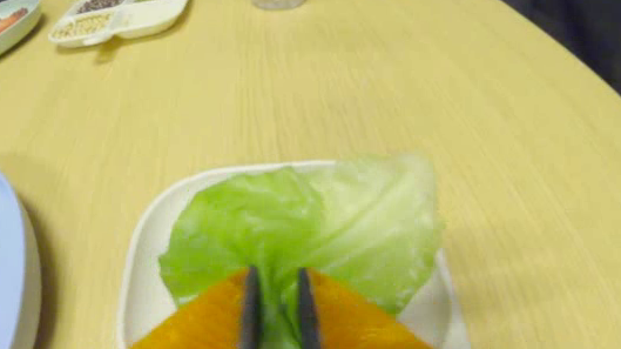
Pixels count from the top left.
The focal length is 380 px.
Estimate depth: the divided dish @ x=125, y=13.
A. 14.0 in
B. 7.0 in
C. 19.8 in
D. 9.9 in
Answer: A. 14.0 in
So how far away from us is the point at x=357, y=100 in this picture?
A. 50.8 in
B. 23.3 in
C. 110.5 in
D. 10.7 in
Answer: D. 10.7 in
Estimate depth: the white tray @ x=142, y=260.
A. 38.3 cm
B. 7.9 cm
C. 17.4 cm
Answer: C. 17.4 cm
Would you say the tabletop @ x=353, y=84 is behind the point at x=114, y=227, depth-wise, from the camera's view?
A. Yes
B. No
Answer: A. Yes
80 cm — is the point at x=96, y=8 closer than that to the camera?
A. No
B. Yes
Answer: B. Yes
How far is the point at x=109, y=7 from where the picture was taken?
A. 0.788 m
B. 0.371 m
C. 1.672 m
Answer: B. 0.371 m
